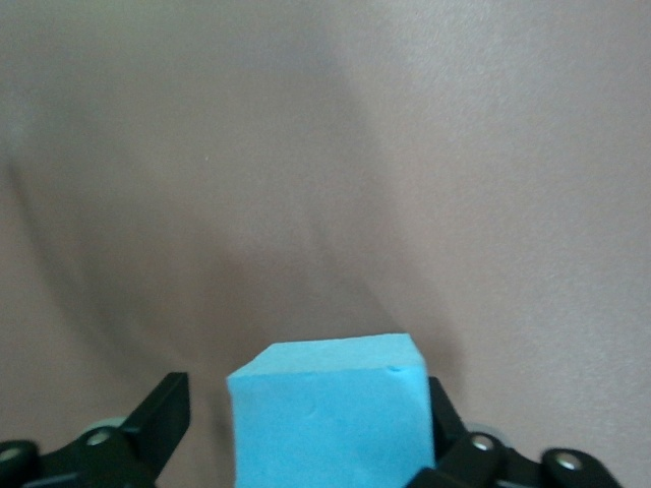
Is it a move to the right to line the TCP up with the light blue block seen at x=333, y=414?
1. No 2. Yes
2. Yes

